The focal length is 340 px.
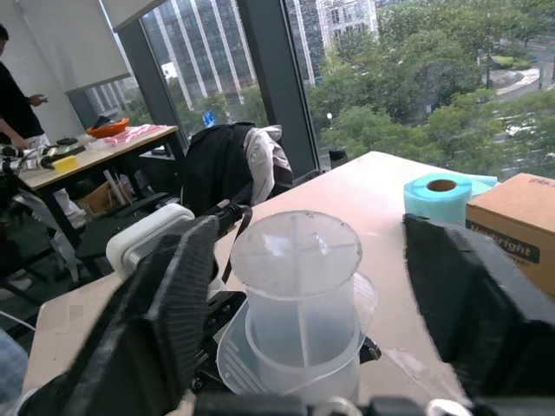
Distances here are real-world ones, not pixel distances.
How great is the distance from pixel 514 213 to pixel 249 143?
797 millimetres

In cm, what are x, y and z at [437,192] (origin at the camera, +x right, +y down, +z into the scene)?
(22.0, -2.2, 46.2)

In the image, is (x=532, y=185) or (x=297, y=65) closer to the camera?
(x=532, y=185)

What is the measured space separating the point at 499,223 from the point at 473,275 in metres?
0.337

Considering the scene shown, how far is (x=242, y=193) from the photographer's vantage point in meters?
1.054

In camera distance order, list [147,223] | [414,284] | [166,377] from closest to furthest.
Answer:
[166,377], [414,284], [147,223]

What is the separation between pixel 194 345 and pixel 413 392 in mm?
293

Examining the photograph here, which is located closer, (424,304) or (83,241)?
(424,304)

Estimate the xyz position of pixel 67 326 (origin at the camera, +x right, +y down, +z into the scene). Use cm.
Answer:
(-32.6, 18.4, 53.8)

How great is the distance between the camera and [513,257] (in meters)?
0.346

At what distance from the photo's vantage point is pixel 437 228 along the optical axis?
0.085m

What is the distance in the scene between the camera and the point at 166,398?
6.9 cm

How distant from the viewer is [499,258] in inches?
2.82

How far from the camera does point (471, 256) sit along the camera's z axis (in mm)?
73

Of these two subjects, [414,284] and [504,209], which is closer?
[414,284]

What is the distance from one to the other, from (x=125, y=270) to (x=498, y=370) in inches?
6.15

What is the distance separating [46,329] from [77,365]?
0.615 metres

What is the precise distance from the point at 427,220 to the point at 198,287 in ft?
0.202

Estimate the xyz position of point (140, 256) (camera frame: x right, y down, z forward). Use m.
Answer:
(-0.065, 0.023, 0.168)

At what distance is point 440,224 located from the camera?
0.278ft

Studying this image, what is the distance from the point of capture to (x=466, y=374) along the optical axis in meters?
0.072

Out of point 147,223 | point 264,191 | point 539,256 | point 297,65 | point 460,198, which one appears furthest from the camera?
point 297,65

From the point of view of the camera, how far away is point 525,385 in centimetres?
6.4
